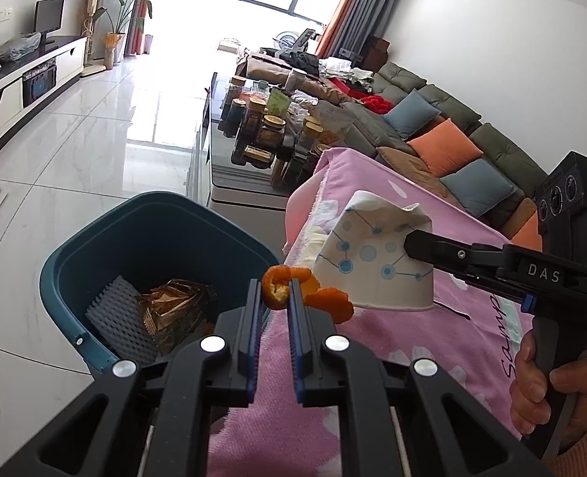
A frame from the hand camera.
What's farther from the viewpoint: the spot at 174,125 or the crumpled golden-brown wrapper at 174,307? The spot at 174,125 is more distant.
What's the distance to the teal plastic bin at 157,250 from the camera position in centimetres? Estimated at 29.5 cm.
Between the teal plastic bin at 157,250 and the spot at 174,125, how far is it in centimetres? About 169.1 cm, straight-line.
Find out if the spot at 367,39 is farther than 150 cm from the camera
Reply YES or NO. YES
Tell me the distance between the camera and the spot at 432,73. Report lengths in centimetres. Maybe 218.6 cm.
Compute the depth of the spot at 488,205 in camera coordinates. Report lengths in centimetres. It's roughly 135.0 cm from the lens.
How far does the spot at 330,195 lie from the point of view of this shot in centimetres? The camera is 31.7 cm from the spot at 330,195.
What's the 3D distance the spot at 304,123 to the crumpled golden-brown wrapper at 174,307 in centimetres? Around 85.7 cm.
